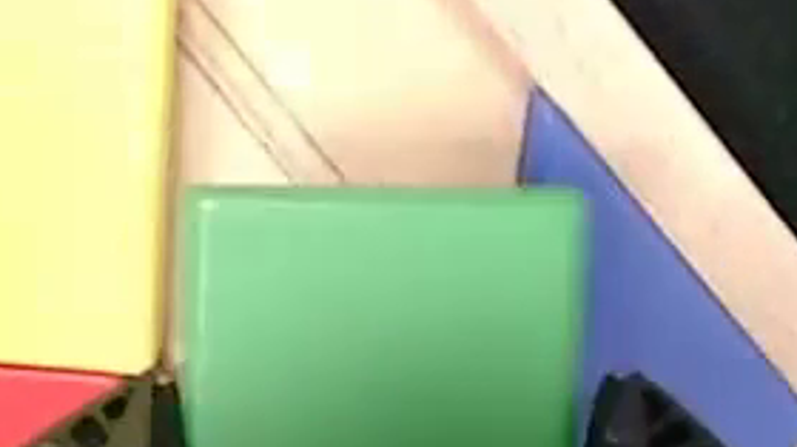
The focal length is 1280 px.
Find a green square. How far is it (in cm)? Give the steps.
Location: (382, 340)
Opposite edges: (180, 385), (573, 385)
Size in the image = 573 − 180 = 393 px
Actual size ≈ 3.7 cm
Depth = focal length × actual size / size in the image = 1280 × 3.7 / 393 = 12.1 cm
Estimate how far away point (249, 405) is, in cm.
12.0
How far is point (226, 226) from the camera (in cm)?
11.7
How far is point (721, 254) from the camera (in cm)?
12.9
